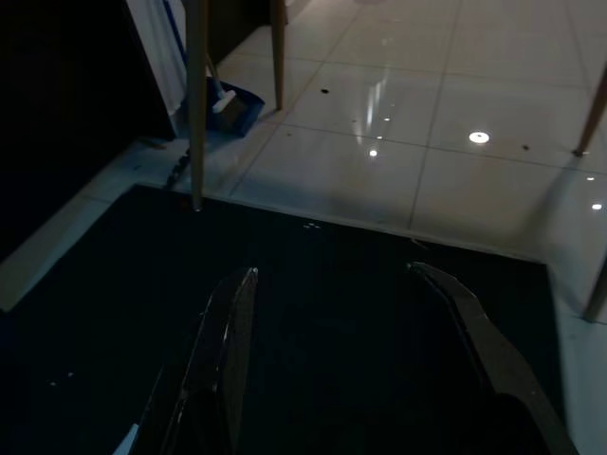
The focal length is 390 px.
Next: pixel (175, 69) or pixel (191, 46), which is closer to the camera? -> pixel (191, 46)
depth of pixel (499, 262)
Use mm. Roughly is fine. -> 988
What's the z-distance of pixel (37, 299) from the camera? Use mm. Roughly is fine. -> 1024
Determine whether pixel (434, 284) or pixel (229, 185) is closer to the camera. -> pixel (434, 284)
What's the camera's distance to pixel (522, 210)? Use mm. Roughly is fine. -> 1105
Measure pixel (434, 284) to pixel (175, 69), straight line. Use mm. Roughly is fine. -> 1513
